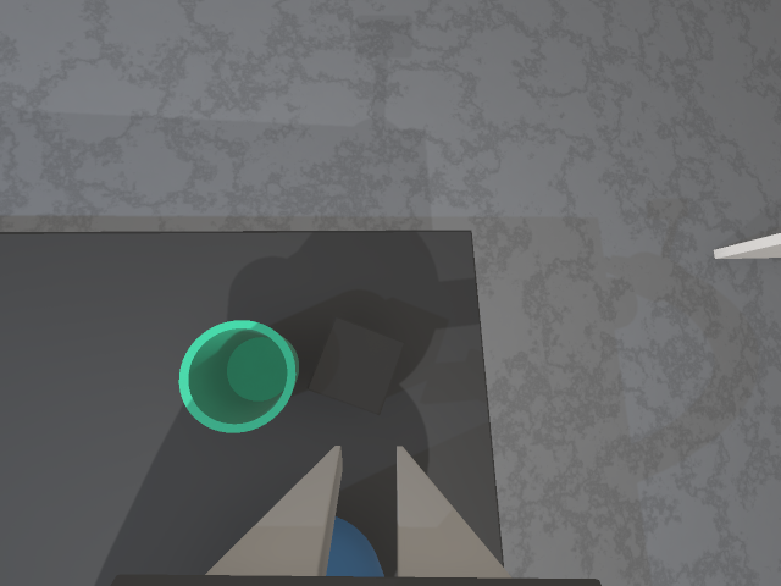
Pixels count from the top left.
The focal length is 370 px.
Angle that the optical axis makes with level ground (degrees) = 77
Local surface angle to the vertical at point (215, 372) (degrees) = 2
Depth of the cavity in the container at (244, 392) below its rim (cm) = 5.7
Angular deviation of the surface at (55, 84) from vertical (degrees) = 90
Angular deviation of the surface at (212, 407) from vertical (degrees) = 2
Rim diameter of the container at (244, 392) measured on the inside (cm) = 4.2
